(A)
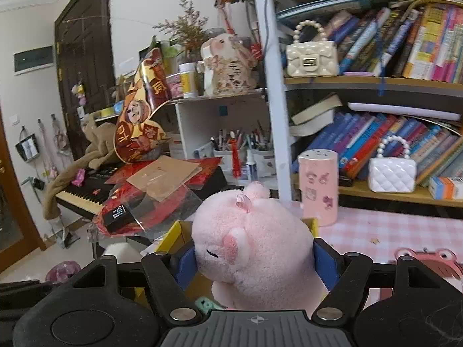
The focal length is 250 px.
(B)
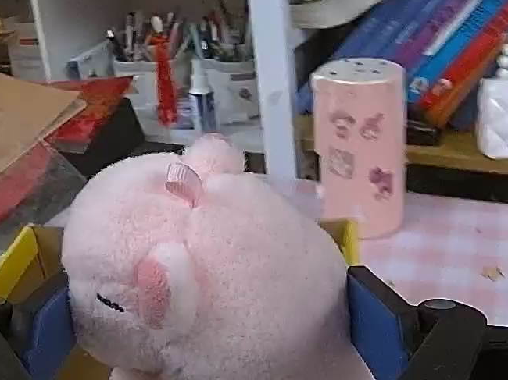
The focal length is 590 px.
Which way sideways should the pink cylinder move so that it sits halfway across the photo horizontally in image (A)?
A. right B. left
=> B. left
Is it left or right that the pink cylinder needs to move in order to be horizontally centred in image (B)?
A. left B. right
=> A. left
